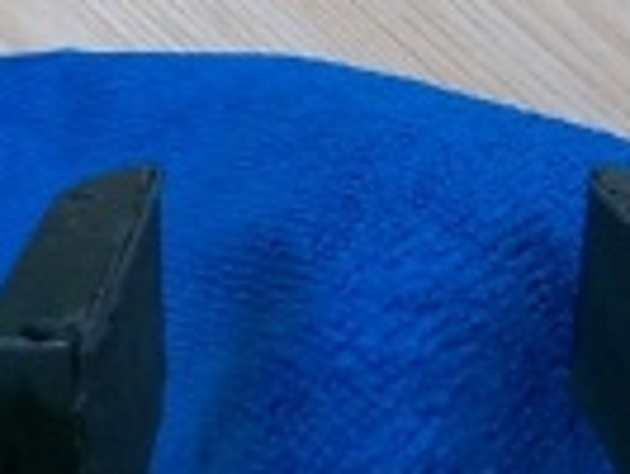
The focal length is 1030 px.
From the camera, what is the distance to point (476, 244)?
12.5 cm

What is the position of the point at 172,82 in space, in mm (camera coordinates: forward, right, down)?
(182, -25, -28)

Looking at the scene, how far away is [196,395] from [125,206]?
4.8cm

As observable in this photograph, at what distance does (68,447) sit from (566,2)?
17.2 centimetres

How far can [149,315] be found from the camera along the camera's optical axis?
0.093m

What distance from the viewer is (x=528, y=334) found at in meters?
0.118

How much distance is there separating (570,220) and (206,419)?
0.170 feet

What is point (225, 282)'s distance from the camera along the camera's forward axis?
14.4cm

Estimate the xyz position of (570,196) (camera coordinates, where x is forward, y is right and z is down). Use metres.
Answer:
(0.126, 0.031, -0.005)

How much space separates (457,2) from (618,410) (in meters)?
0.138

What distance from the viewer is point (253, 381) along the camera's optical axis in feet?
0.453

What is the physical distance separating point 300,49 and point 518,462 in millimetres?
110

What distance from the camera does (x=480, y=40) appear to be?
0.691 ft

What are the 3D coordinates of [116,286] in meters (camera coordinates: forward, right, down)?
(0.081, -0.016, 0.004)

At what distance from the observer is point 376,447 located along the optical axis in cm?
13.1

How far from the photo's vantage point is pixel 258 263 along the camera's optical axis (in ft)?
0.468

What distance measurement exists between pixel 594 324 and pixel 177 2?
0.473 ft

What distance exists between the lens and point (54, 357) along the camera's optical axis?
0.233 ft
